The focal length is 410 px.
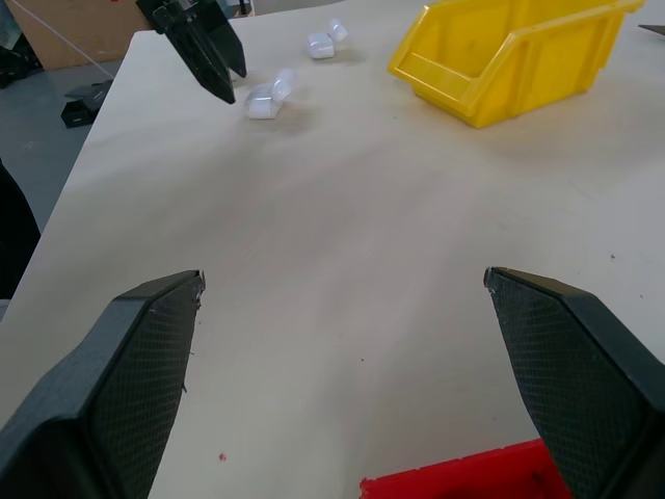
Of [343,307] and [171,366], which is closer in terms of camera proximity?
[171,366]

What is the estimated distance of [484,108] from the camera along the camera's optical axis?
12.99 inches

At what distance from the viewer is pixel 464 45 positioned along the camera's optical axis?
41.2 cm

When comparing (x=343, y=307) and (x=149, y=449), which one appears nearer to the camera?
(x=149, y=449)

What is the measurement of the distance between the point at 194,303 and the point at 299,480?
10.5cm

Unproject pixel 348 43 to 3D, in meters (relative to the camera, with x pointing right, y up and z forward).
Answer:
(0.027, 0.267, 0.536)

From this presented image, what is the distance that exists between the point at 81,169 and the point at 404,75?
30.1 cm

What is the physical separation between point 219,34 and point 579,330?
1.348ft

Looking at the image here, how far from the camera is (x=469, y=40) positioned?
41.0 cm

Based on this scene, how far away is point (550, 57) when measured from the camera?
32.8cm

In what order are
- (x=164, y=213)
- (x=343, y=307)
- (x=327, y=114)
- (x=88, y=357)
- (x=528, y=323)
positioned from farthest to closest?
(x=327, y=114)
(x=164, y=213)
(x=343, y=307)
(x=528, y=323)
(x=88, y=357)

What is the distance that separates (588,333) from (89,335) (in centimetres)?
8.1

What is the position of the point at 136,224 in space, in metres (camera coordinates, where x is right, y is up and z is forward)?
(-0.138, 0.017, 0.296)

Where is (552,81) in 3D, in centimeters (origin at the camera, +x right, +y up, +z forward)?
(19.1, 14.1, 34.8)

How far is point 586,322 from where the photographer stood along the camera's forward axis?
68 mm

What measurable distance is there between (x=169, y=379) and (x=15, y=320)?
0.222 meters

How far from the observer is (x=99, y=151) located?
379 millimetres

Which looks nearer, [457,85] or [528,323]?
[528,323]

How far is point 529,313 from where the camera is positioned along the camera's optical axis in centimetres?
8.4

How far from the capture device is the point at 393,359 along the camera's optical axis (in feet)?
0.644

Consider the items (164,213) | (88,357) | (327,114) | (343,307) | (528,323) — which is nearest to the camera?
(88,357)

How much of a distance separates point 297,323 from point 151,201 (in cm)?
17.0

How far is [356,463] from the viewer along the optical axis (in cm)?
16.4
